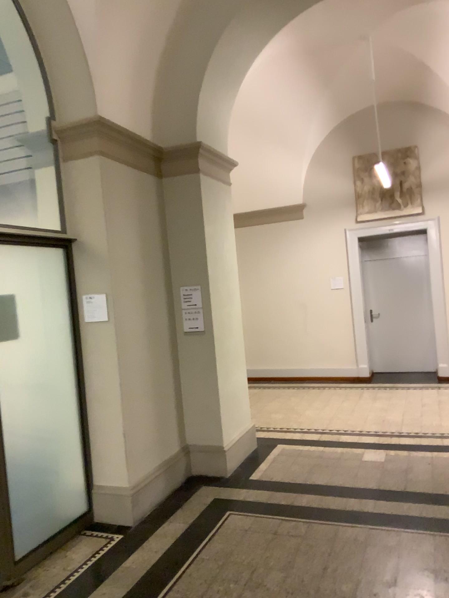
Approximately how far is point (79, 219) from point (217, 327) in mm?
1667

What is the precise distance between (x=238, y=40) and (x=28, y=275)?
2.90 meters

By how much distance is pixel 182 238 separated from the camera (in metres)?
4.48

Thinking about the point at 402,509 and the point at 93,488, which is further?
the point at 93,488

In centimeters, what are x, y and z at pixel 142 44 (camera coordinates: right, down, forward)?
(-66, -203, 405)

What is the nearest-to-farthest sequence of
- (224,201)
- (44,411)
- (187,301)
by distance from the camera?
1. (44,411)
2. (187,301)
3. (224,201)

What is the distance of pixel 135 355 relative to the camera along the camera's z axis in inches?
154

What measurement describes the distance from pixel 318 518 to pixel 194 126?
3381 mm

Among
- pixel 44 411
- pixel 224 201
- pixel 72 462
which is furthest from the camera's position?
pixel 224 201

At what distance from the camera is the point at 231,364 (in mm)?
4863

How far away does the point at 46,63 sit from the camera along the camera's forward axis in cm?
366

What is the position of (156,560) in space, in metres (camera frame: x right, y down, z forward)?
(-0.42, 1.68, 3.10)

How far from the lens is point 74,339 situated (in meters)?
3.88

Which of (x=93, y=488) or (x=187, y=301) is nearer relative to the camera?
(x=93, y=488)

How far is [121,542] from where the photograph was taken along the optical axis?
3.39 meters

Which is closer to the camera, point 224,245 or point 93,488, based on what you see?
point 93,488

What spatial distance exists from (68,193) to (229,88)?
2.09 metres

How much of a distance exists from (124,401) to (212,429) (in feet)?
3.74

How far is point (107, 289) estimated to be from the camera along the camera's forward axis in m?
3.77

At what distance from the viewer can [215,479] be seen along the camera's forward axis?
4355 millimetres

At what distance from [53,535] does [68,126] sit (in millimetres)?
2947

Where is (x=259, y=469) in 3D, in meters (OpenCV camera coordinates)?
(0.33, 1.60, 4.46)

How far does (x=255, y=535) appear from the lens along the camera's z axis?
331 centimetres
